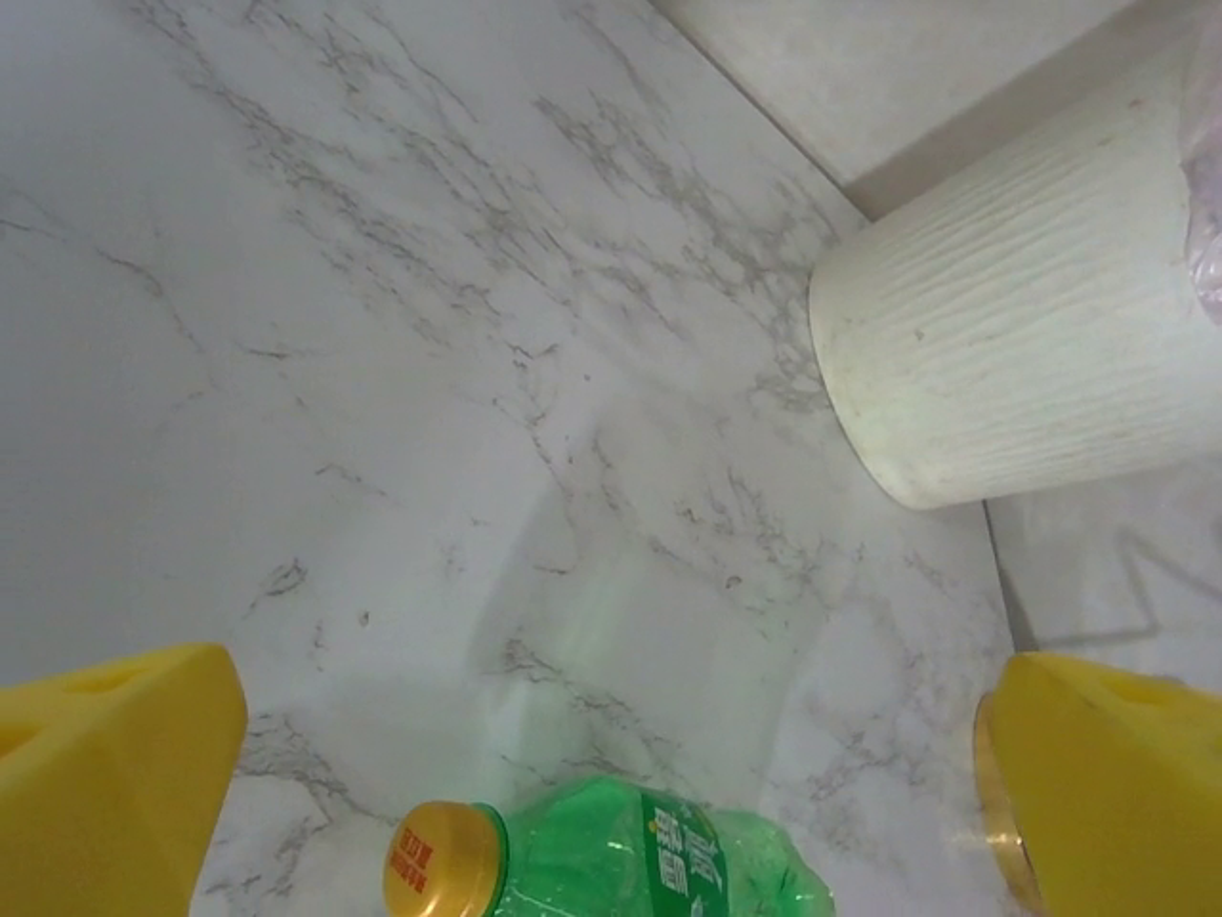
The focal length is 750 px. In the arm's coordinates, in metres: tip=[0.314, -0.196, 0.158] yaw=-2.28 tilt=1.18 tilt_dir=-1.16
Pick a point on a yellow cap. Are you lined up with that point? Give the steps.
Yellow cap: pixel (443, 858)
Spot straight below the gripper: (193, 748)
Gap right in the image ≈ 0.050 m
Gap up in the image ≈ -0.024 m
Image right, in the arm's axes = (cos(yaw), sin(yaw)) = (cos(-2.28), sin(-2.28)) = (-0.651, -0.759)
Image up, in the arm's axes = (-sin(yaw), cos(yaw)) = (0.759, -0.651)
Move = gap right × image right + gap up × image up = 0.050 × (-0.651, -0.759) + (-0.024) × (0.759, -0.651) = (-0.051, -0.022) m
New position = tip + move = (0.314, -0.196) + (-0.051, -0.022) = (0.263, -0.218) m
Length of the move = √((-0.051)² + (-0.022)²) = 0.056 m
Lined up (within 0.02 m)? 0.056 ≥ 0.02, so no
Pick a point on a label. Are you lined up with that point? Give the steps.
Label: pixel (684, 860)
Spot straight below the gripper: (193, 748)
Gap right in the image ≈ 0.123 m
Gap up in the image ≈ -0.025 m
Image right, in the arm's axes = (cos(yaw), sin(yaw)) = (cos(-2.28), sin(-2.28)) = (-0.651, -0.759)
Image up, in the arm's axes = (-sin(yaw), cos(yaw)) = (0.759, -0.651)
Move = gap right × image right + gap up × image up = 0.123 × (-0.651, -0.759) + (-0.025) × (0.759, -0.651) = (-0.099, -0.077) m
New position = tip + move = (0.314, -0.196) + (-0.099, -0.077) = (0.215, -0.273) m
Length of the move = √((-0.099)² + (-0.077)²) = 0.125 m
Lined up (within 0.02 m)? 0.125 ≥ 0.02, so no
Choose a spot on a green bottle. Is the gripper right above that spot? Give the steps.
Green bottle: pixel (604, 849)
Spot straight below the gripper: (193, 748)
Gap right in the image ≈ 0.098 m
Gap up in the image ≈ -0.022 m
Image right, in the arm's axes = (cos(yaw), sin(yaw)) = (cos(-2.28), sin(-2.28)) = (-0.651, -0.759)
Image up, in the arm's axes = (-sin(yaw), cos(yaw)) = (0.759, -0.651)
Move = gap right × image right + gap up × image up = 0.098 × (-0.651, -0.759) + (-0.022) × (0.759, -0.651) = (-0.080, -0.060) m
New position = tip + move = (0.314, -0.196) + (-0.080, -0.060) = (0.234, -0.256) m
Length of the move = √((-0.080)² + (-0.060)²) = 0.100 m
Lined up (within 0.02 m)? 0.100 ≥ 0.02, so no
